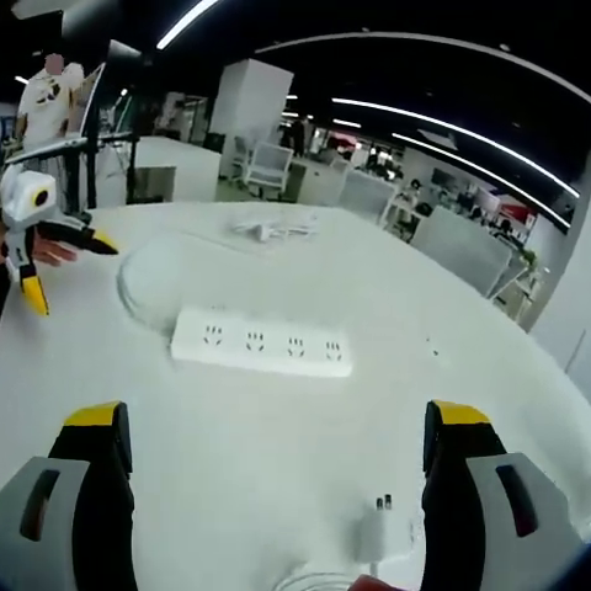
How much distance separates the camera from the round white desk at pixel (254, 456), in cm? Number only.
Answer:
19.2
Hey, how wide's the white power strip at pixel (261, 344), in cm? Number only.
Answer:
5.6
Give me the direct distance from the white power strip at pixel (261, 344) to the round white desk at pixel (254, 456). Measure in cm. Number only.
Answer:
11.8
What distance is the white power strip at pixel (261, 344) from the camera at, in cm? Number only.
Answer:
27.3
